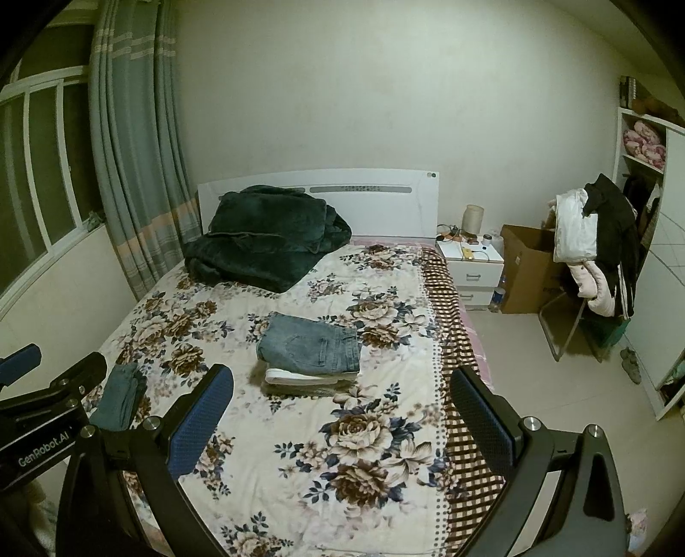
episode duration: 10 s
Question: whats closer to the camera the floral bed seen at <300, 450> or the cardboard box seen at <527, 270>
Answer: The floral bed.

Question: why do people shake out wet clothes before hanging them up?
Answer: It gets rid of some wrinkles and helps them dry faster.

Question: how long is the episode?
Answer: 10 s

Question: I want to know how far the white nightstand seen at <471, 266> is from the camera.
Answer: 1.56 m.

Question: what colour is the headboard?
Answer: white

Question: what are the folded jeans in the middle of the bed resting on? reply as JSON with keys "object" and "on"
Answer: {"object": "folded jeans", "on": "folded white cloth"}

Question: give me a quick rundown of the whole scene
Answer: A bedroom with a big bed covered in a flowery sheet, with a bunched-up dark blanket and some folded clothes on it. A window and long curtain are on the left, and a nightstand, a cardboard box, a chair piled with clothes and a white wardrobe are on the right. Black gripper jaws stick into the view from the bottom.

